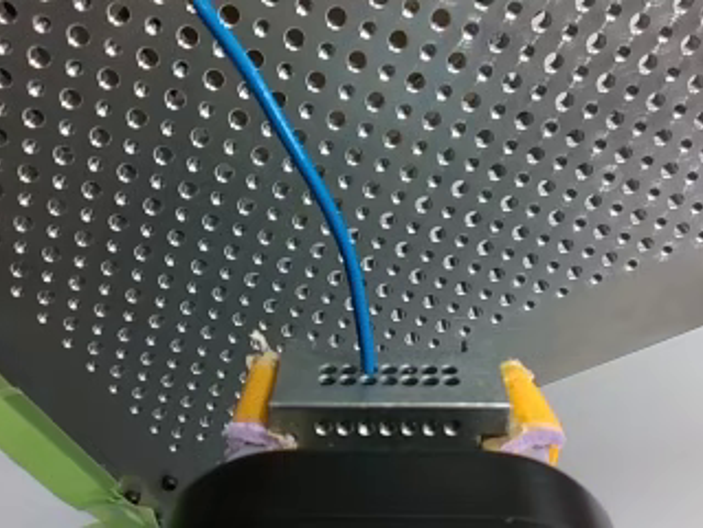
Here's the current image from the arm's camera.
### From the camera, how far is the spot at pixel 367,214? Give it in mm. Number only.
339

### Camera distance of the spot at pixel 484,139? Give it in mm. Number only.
324

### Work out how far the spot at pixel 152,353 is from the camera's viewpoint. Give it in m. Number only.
0.38

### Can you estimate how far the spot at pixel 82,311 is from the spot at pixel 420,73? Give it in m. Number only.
0.22

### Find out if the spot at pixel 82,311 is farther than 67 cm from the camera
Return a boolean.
False

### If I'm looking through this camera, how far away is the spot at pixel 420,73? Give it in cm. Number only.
30

